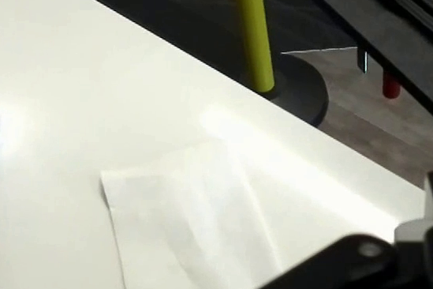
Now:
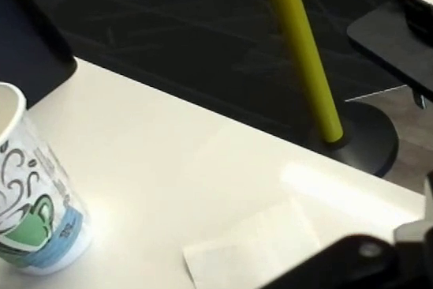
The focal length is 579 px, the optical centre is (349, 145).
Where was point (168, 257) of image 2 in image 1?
[84, 177]
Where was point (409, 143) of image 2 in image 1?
[339, 106]
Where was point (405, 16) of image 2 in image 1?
out of view
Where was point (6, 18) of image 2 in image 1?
out of view
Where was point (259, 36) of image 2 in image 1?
out of view
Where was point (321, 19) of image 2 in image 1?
out of view
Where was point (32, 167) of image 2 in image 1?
out of view
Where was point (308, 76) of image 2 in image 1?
[249, 19]
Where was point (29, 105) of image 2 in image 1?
out of view
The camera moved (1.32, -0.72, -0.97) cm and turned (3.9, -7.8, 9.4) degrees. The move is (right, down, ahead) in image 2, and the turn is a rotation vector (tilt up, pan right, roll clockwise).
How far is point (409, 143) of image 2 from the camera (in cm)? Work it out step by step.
In image 1: (339, 106)
Lens distortion: small
Corrected for the turn = (339, 106) rotated by (-3.9, 7.8, -9.4) degrees = (415, 141)
Disparity in x = 415 - 409 = 6 px, too small to triangulate
Depth ≈ 170.0 cm
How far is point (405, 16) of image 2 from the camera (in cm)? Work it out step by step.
In image 1: out of view, so can't triangulate
Depth ≈ 60.6 cm
